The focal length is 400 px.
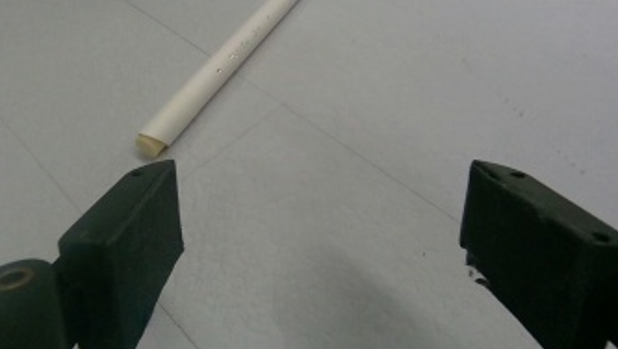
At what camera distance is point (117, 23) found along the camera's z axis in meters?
0.213

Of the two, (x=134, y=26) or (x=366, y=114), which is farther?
(x=134, y=26)

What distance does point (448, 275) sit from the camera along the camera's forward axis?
0.141m

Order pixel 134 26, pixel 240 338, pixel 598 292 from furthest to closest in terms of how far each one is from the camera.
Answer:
pixel 134 26
pixel 240 338
pixel 598 292

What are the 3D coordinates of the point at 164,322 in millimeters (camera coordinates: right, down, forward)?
(-45, 46, 125)

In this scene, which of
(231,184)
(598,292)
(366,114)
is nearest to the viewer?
(598,292)

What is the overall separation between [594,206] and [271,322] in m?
0.131

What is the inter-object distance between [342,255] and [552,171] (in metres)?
0.097

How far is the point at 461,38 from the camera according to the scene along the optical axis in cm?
22.2

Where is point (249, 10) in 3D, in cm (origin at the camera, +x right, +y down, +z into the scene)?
(-3.4, -9.4, 22.7)

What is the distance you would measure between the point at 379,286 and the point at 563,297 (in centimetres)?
7.0

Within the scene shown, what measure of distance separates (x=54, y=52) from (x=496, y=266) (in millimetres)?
217

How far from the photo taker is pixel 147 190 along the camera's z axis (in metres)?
0.079

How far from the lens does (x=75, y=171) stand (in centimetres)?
15.5

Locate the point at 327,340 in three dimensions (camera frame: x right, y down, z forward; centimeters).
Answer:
(0.5, 5.1, 12.6)

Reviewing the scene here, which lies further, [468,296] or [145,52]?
[145,52]

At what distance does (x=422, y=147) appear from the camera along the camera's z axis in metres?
0.174

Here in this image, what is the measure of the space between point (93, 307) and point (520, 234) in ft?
0.255

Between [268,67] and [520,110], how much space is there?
0.121m

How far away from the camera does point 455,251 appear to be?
146 millimetres

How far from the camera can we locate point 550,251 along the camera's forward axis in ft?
0.239

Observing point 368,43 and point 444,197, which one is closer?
point 444,197

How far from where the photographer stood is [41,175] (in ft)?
0.500
